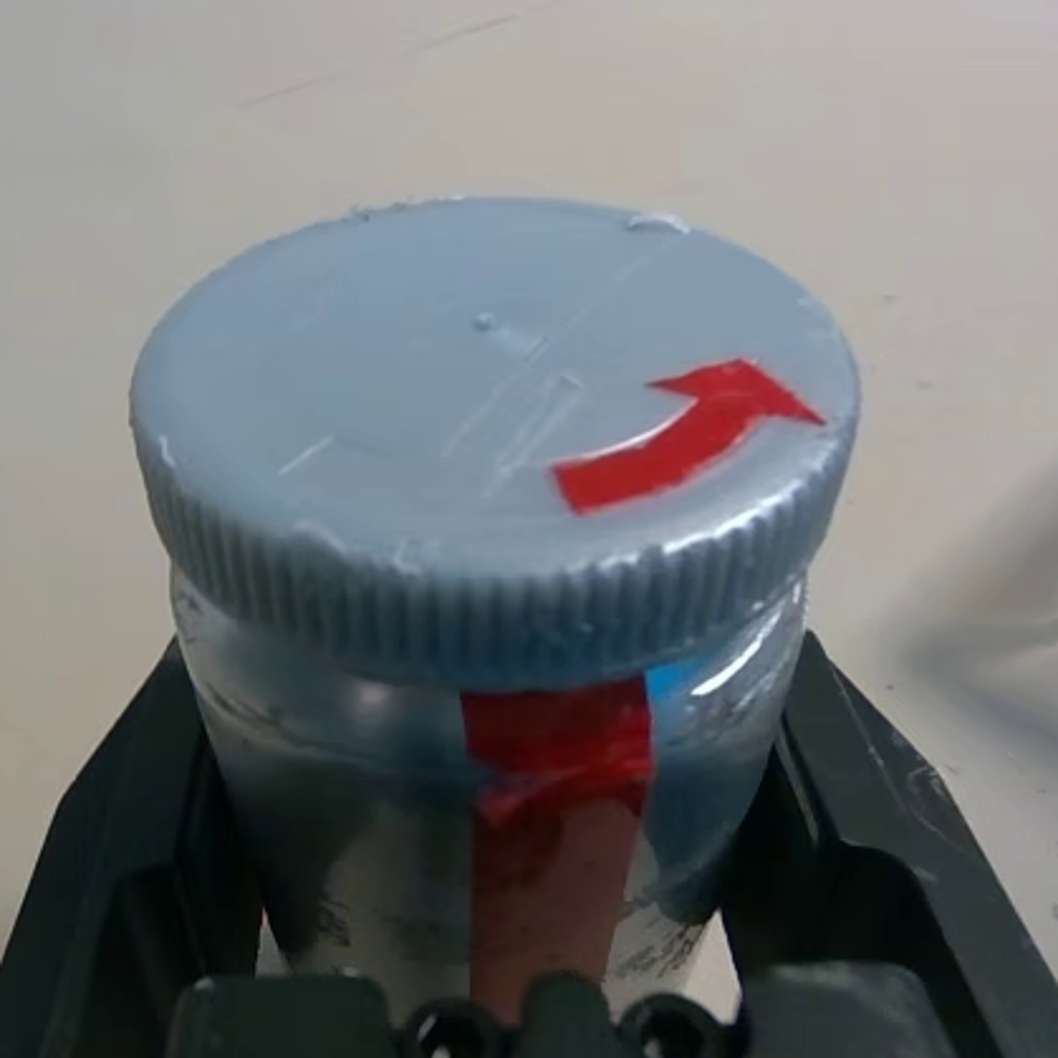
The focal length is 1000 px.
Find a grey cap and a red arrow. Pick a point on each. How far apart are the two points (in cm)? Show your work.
Grey cap: pixel (486, 445), depth ~ 6.3 cm
Red arrow: pixel (733, 395), depth ~ 6.6 cm
Offset in the image plane ~ 1.7 cm
Depth offset = 6.6 - 6.3 = 0.3 cm
Distance = sqrt(offset in the image plane**2 + depth offset**2) = sqrt(1.7**2 + 0.3**2) = 1.7 cm
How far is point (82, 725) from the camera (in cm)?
16.0
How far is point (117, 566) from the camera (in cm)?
18.0
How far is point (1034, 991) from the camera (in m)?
0.064
